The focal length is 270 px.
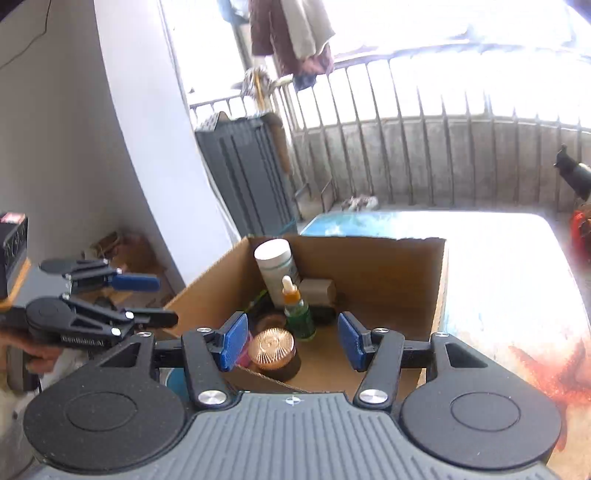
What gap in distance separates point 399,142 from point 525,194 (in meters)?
0.87

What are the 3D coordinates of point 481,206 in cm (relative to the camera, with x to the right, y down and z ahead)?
(116.6, -29.3, 143.4)

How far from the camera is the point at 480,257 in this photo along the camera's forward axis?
16.10 inches

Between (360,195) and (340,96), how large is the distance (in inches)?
28.80

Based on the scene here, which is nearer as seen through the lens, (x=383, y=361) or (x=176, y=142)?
(x=383, y=361)

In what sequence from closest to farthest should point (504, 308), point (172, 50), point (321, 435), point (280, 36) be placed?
point (321, 435) → point (504, 308) → point (172, 50) → point (280, 36)

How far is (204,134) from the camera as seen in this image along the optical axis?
104.6cm

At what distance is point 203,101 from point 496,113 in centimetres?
178.7

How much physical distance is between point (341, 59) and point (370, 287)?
5.261ft

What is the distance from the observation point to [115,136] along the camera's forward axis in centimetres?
77.4

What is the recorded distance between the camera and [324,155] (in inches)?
77.88

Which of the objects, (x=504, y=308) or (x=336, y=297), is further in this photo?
(x=336, y=297)

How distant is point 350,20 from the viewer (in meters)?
1.24

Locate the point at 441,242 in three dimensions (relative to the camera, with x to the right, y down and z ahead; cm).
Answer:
(17.9, -1.3, 30.5)

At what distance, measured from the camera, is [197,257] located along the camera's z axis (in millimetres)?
1087

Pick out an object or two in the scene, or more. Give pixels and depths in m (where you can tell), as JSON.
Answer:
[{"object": "white wall", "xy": [92, 166]}, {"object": "jar", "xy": [272, 347], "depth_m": 0.319}, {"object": "box", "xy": [388, 266], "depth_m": 0.373}]

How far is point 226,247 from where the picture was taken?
4.002ft

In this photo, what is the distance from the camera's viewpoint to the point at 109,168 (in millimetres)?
942
